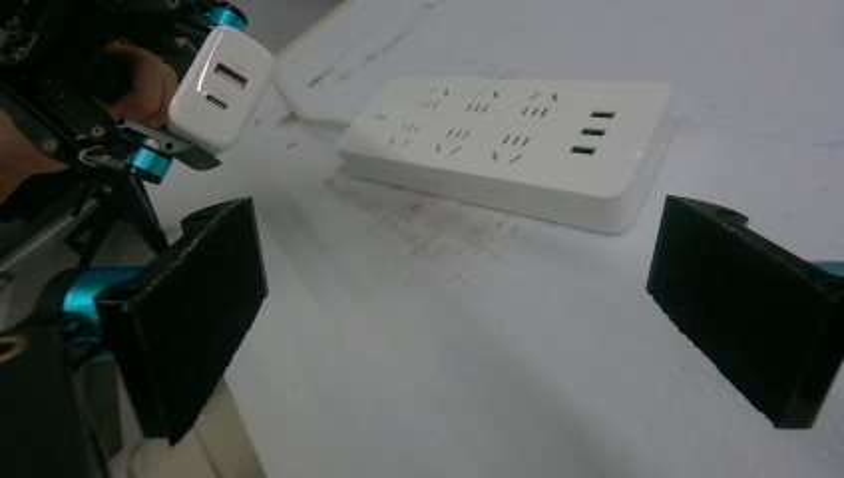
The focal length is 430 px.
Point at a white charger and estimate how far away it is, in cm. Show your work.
Pixel: (229, 72)
Opposite edges: (193, 140), (248, 39)
Span in pixels = sqrt((248 - 193)**2 + (140 - 39)**2) = 115 px
True span ~ 4.7 cm
Depth = focal length * true span / span in pixels = 430 * 4.7 / 115 = 17.6 cm
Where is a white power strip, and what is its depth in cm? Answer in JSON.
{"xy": [544, 150], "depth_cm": 23.8}
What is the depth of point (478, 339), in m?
0.217
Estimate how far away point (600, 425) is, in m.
0.173
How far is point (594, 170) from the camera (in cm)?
21.6
